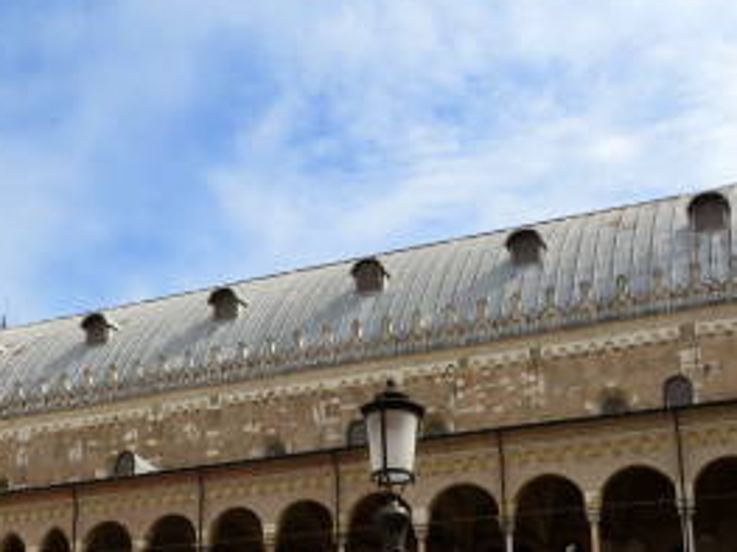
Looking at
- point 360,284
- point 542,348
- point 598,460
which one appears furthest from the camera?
point 360,284

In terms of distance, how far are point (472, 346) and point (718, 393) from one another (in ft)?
25.9

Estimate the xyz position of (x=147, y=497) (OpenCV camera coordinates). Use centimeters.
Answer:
(-696, 694, 3636)

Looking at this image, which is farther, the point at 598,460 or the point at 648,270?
the point at 648,270

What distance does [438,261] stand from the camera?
4408cm

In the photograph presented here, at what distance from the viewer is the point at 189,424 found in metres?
41.9

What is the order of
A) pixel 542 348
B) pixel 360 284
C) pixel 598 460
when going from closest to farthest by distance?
pixel 598 460 → pixel 542 348 → pixel 360 284

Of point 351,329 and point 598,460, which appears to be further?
point 351,329

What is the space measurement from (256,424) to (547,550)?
11.4m

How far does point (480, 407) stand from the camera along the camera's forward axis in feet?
123

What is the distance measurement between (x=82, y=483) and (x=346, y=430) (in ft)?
28.6

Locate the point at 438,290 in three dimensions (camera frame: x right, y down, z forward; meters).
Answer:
(2.44, 0.55, 42.14)

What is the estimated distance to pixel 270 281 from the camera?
160ft

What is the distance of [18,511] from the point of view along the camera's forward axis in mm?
38205

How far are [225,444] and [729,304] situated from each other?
17.2 metres

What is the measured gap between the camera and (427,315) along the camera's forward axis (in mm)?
41024

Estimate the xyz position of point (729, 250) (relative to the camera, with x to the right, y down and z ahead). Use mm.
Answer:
(11260, -686, 38201)

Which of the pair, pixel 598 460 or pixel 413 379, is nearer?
pixel 598 460

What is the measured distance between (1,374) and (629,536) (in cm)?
2831

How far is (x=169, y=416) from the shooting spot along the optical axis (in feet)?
139

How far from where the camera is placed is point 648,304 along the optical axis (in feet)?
121

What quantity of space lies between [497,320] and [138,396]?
45.2 feet

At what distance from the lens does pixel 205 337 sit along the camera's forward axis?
45.7 metres
